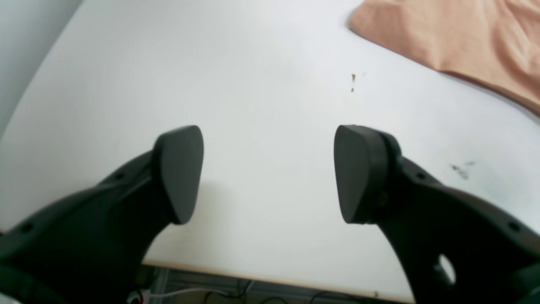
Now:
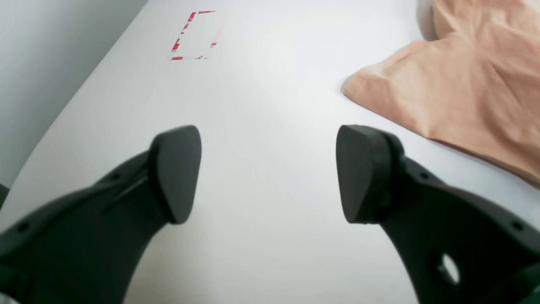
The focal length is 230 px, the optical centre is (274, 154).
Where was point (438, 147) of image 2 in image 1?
[449, 79]
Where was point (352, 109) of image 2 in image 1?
[358, 43]
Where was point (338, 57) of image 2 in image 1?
out of view
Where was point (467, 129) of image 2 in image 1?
[480, 60]
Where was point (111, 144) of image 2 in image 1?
[98, 89]
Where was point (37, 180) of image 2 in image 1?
[24, 128]
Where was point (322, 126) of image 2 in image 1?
[326, 62]
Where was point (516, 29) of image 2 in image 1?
out of view
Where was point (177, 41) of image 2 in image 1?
out of view
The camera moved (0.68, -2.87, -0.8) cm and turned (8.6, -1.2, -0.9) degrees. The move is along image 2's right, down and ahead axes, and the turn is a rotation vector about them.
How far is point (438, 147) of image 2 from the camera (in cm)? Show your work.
Same point in image 1: (449, 79)
Lens distortion: small
With the camera's turn undone = (449, 79) rotated by (-8.6, 1.2, 0.9) degrees = (451, 117)
Parallax in y = 117 - 147 = -30 px
Pixels from centre = 117 - 154 = -37 px
Depth = (focal length * move down - pixels from centre * move ahead) / parallax = (230 * (-2.87) - (-37) * (-0.8)) / (-30) = (-660.1 - 29.6) / (-30) = -689.7 / (-30) = 23.0 cm
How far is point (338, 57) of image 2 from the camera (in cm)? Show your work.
Same point in image 1: out of view, so can't triangulate
Depth by eye ~ 32.8 cm
